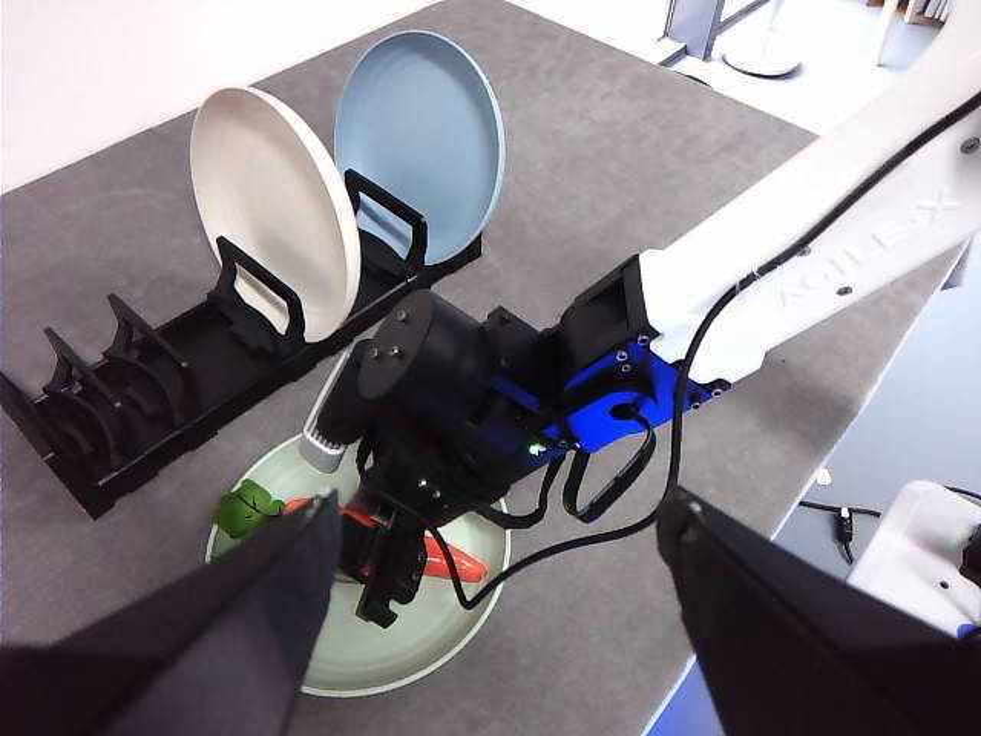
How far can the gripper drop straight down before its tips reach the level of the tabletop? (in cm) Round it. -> 35
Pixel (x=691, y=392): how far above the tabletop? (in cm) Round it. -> 20
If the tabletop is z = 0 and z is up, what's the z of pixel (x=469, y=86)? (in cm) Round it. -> 16
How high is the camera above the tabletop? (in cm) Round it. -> 47
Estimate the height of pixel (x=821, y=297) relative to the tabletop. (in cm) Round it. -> 26
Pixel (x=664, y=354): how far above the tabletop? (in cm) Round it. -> 23
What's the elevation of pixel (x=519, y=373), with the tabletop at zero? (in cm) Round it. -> 21
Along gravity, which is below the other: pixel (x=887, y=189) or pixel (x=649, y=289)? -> pixel (x=649, y=289)
